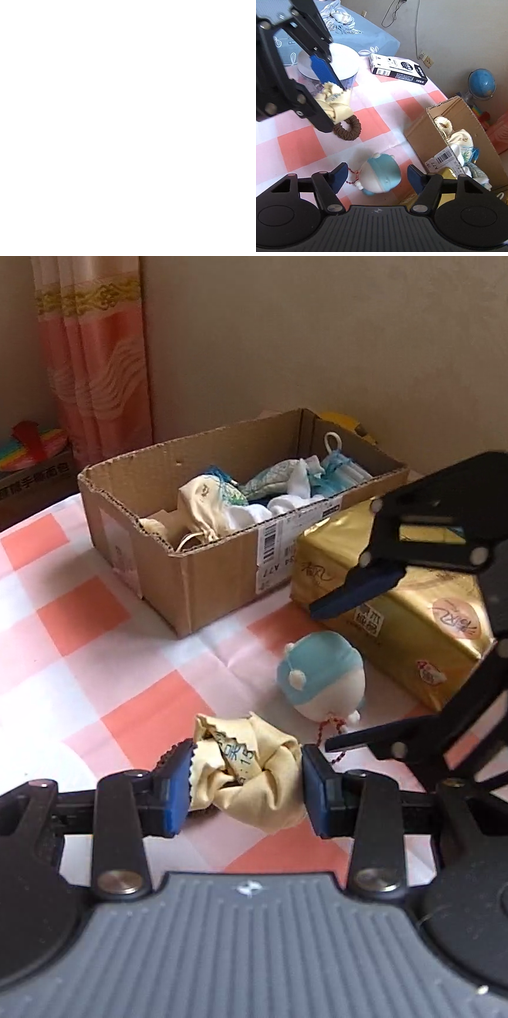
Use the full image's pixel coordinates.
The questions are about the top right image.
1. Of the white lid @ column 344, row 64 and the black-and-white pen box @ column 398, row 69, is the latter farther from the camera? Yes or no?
Yes
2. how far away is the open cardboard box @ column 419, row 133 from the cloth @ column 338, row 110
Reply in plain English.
It's about 5.1 inches.
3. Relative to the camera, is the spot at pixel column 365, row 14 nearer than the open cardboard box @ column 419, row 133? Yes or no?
No
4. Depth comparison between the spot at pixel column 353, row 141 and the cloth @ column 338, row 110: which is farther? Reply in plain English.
The farther one is the spot at pixel column 353, row 141.
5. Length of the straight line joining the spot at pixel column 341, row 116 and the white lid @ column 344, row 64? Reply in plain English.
About 3.8 inches.
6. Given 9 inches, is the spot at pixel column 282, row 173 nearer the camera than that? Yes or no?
Yes
